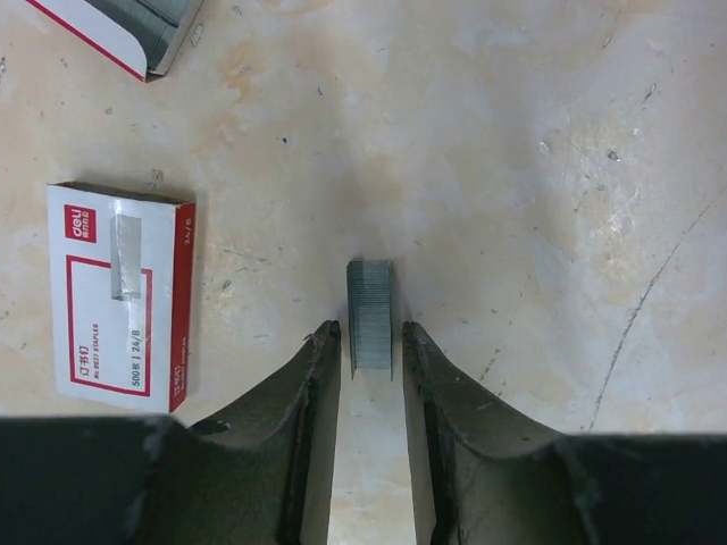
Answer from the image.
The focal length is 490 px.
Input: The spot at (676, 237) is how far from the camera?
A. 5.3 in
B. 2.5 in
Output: A.
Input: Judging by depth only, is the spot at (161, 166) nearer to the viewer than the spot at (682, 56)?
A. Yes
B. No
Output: B.
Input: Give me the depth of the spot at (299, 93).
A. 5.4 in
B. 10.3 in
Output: A.
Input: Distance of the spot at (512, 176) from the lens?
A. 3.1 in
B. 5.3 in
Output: B.
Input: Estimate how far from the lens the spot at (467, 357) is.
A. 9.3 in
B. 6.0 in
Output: B.
